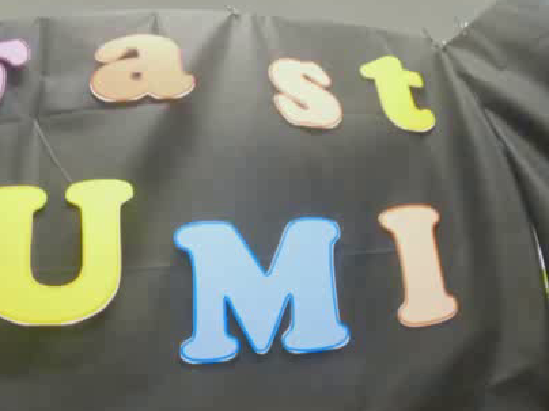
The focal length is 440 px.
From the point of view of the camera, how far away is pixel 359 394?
87.4 cm

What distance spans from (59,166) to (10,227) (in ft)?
0.65

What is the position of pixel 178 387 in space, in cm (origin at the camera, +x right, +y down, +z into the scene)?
(-16.7, 39.9, 76.1)

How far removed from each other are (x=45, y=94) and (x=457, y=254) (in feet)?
3.82

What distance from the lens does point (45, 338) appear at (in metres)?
0.70

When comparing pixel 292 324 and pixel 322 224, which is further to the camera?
pixel 322 224

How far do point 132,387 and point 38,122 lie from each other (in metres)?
0.73

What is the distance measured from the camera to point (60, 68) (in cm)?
101.7

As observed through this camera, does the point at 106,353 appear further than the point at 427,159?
No

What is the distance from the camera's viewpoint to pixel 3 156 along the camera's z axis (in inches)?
33.47

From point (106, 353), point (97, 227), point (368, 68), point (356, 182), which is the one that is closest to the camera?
point (106, 353)

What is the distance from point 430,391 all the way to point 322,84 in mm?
939

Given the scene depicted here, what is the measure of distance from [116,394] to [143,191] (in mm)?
486

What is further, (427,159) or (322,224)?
(427,159)

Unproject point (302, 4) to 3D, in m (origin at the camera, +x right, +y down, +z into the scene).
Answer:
(0.298, -1.425, 2.517)

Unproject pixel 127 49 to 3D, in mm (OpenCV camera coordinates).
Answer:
(-368, -507, 1101)

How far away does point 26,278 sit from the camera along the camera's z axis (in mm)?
729

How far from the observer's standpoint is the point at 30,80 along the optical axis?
975 mm

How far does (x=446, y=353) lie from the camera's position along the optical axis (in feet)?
3.21

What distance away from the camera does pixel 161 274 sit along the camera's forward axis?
0.84m

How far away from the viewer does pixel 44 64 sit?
101.3 cm

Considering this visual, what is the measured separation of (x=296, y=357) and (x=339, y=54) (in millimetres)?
1003

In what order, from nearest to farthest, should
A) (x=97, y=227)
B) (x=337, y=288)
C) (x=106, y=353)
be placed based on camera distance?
(x=106, y=353)
(x=97, y=227)
(x=337, y=288)
